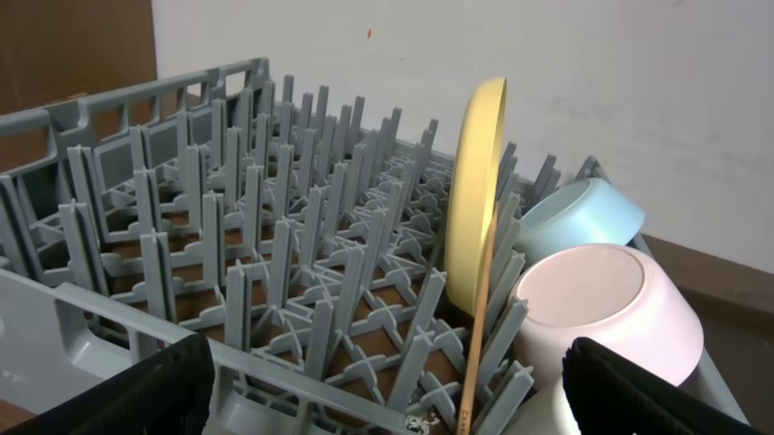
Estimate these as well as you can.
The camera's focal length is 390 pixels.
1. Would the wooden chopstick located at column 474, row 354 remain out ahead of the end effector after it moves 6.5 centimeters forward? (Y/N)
Y
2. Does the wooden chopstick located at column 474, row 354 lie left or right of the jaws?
right
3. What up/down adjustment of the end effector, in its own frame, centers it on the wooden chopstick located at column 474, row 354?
down: 11.9 centimeters
